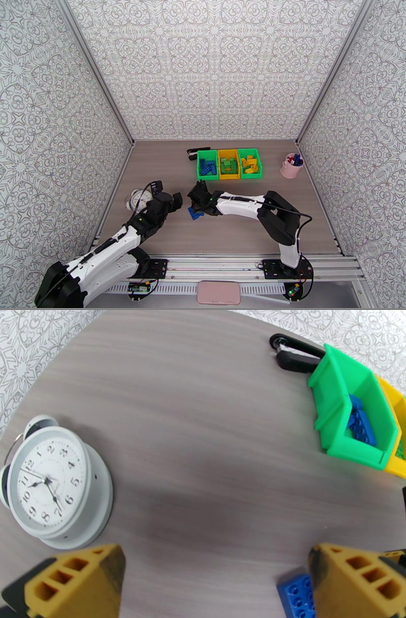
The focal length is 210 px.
fingertips to the blue brick at (297, 596) ... 0.137 meters
fingertip plane to the white alarm clock at (50, 495) ... 0.049 meters
sideways offset of the white alarm clock at (50, 495) from fingertips ... 0.141 meters to the left
